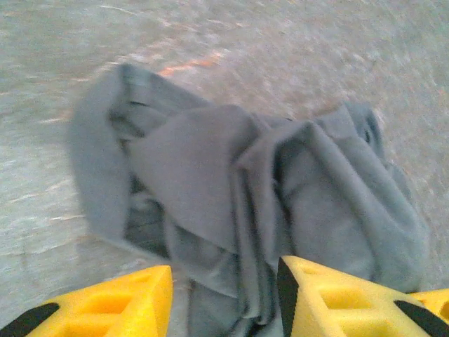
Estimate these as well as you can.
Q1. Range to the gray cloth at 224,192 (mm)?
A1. about 204 mm

